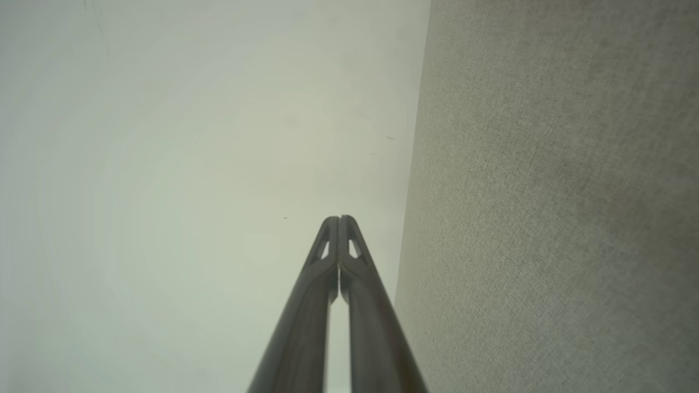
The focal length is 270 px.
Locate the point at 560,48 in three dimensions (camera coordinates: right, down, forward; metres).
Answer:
(0.123, -0.099, 0.151)

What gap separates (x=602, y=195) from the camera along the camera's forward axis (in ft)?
0.43

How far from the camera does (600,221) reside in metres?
0.13

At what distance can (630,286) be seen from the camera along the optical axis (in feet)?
0.39

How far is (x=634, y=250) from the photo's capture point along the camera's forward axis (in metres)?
0.12

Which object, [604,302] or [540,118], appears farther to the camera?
[540,118]

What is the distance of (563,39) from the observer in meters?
0.15

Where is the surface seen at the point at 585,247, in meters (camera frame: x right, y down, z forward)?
(0.126, 0.016, 0.140)

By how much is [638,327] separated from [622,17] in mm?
143

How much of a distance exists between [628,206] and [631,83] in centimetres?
5.6

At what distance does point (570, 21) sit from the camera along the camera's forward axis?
0.470 ft

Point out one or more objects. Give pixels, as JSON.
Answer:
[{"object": "wall", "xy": [191, 164]}]

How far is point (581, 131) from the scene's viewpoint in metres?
0.14

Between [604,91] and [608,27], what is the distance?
0.101 feet

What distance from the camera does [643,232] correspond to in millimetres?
112

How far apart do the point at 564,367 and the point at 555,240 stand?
0.244 feet

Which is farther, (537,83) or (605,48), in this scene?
(537,83)
